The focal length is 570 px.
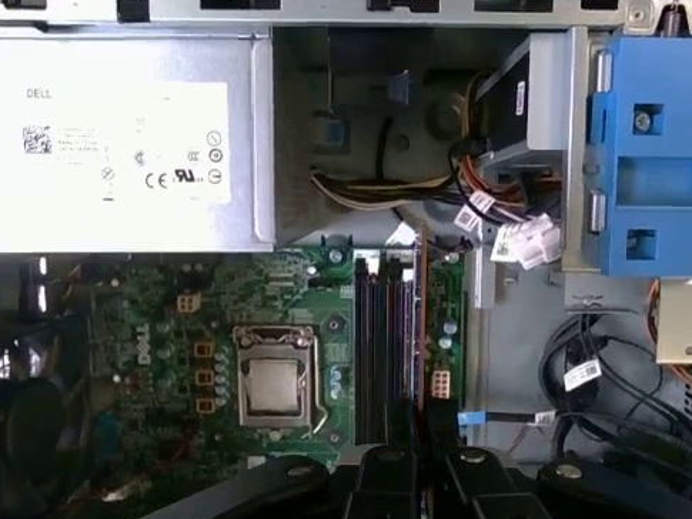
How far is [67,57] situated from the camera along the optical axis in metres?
0.207

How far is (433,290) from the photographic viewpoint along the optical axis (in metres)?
0.352

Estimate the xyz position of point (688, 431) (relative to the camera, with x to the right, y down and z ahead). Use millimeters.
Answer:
(203, 102, 319)

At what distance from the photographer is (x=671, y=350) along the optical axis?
0.204m

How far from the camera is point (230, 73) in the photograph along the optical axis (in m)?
0.205

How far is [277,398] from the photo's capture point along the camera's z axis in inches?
14.14

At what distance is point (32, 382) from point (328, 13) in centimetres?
21.3

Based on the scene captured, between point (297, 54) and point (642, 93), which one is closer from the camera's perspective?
point (642, 93)

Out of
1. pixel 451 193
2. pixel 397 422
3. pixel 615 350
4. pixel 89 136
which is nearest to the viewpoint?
pixel 397 422

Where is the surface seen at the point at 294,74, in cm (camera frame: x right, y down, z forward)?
(-2.4, -8.7, 26.7)

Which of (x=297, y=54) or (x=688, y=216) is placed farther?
(x=297, y=54)

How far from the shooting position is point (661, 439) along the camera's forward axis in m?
0.353

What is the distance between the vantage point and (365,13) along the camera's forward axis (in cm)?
19.2

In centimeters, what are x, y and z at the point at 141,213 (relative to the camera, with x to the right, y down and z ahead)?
(-7.5, -1.7, 21.1)

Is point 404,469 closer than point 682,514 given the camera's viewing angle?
No

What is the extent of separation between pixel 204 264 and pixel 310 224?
7.8 centimetres

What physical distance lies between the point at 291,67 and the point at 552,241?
0.136 m

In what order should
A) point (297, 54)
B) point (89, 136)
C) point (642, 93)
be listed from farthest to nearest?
1. point (297, 54)
2. point (89, 136)
3. point (642, 93)

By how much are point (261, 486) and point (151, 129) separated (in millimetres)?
147

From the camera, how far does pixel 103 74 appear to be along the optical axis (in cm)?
20.7

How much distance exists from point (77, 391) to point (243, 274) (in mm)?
112

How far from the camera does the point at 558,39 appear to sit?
0.196 meters

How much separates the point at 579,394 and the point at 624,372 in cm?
5.2
